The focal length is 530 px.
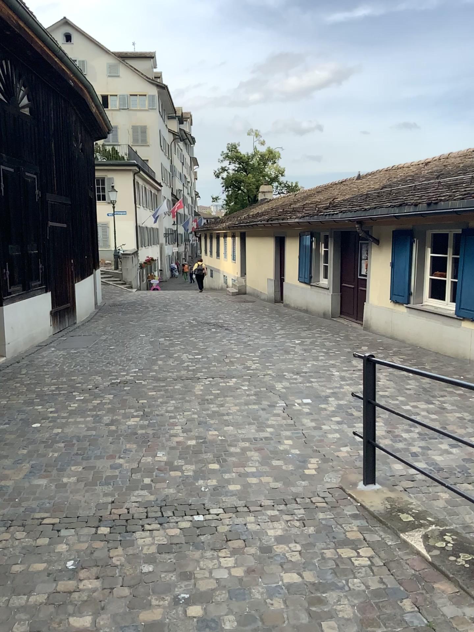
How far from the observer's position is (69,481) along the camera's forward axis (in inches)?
154

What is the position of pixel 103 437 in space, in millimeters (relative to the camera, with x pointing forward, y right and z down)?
(4789, -1206, 1166)

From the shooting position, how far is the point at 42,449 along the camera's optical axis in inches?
178

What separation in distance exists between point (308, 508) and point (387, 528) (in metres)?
0.54

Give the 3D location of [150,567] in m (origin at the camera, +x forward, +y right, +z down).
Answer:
(2.82, -0.46, 1.39)

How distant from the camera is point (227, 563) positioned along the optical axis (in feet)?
9.39

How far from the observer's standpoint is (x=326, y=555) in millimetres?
2938

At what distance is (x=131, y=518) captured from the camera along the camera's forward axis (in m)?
3.38

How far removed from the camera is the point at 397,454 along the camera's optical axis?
4.56m

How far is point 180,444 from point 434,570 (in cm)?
244

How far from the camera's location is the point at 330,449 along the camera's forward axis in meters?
4.70

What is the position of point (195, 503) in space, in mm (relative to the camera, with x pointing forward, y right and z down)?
(3605, -281, 1336)

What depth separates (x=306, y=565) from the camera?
9.31 ft

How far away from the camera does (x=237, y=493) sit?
3.77 meters
